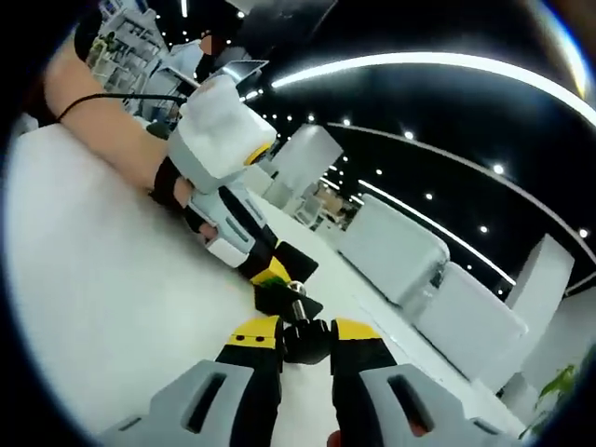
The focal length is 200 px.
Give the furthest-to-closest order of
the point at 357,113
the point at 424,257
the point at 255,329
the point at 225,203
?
1. the point at 357,113
2. the point at 424,257
3. the point at 225,203
4. the point at 255,329

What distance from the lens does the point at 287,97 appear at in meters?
4.429

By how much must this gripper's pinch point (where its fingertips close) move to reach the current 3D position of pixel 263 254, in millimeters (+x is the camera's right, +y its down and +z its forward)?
(-50, -28, 42)

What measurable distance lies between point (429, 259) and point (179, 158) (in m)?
0.694

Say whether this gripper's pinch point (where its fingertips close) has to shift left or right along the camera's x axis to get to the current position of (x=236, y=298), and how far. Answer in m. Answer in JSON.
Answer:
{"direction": "left", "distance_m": 0.070}

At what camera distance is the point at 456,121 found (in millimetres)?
1838

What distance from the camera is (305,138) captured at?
4.289 meters

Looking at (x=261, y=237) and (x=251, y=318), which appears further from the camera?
(x=261, y=237)

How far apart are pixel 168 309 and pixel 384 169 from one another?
16.847 feet

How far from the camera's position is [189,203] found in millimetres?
132

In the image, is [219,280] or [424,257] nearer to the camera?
[219,280]

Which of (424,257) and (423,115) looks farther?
(423,115)

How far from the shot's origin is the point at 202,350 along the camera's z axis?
0.270 feet

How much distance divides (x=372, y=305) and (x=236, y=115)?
45.7cm

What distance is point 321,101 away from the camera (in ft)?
12.397

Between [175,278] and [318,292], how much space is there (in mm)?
213

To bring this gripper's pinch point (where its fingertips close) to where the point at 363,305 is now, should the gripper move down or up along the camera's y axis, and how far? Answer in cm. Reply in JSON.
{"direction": "down", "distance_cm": 11.8}

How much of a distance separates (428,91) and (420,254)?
256.6 cm

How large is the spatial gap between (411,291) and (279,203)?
3.441 meters

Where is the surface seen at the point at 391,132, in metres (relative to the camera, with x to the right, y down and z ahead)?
(1.615, -1.744, 3.215)

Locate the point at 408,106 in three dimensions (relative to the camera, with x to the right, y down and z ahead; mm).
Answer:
(1572, -1822, 2352)

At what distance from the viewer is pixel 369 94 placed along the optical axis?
2.711 metres

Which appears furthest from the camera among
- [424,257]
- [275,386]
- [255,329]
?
[424,257]

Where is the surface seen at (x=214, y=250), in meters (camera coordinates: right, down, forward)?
(-0.074, 0.021, 0.145)

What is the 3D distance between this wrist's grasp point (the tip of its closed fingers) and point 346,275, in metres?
0.433

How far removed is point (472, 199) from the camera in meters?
2.814

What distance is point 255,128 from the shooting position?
0.430 ft
